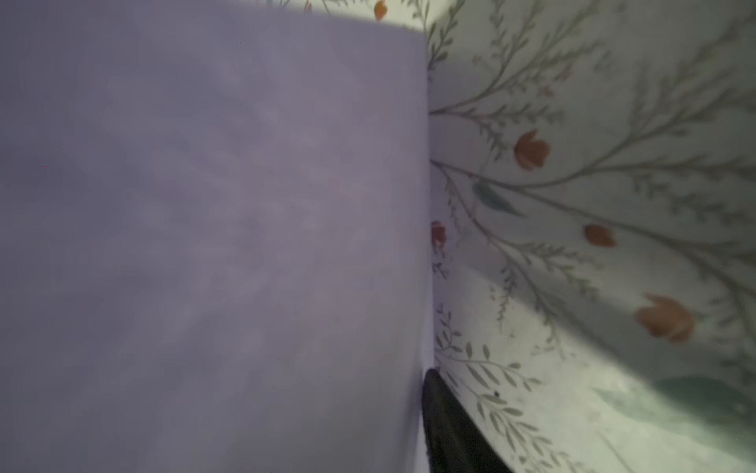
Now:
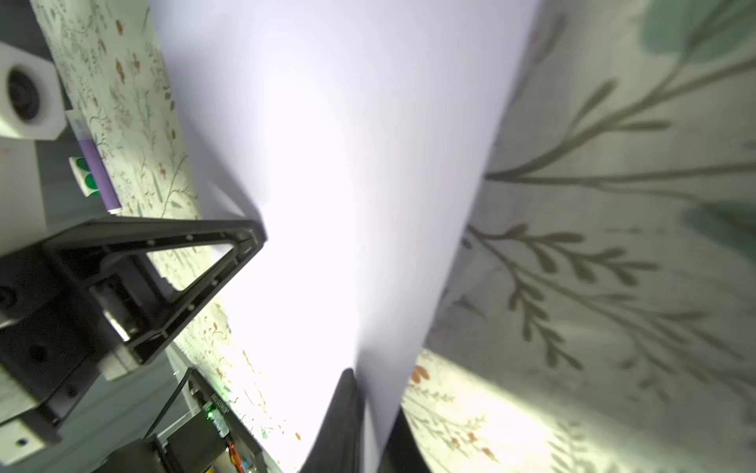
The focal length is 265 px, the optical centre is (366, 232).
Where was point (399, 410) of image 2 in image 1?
moved
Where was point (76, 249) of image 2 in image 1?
moved
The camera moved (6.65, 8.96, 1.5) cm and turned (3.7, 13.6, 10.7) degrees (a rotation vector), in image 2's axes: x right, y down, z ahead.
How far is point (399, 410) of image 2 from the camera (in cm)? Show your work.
In image 1: it moved, so can't triangulate
Depth ≈ 7.3 cm
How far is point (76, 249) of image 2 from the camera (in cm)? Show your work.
In image 1: it moved, so can't triangulate
Depth ≈ 9.8 cm
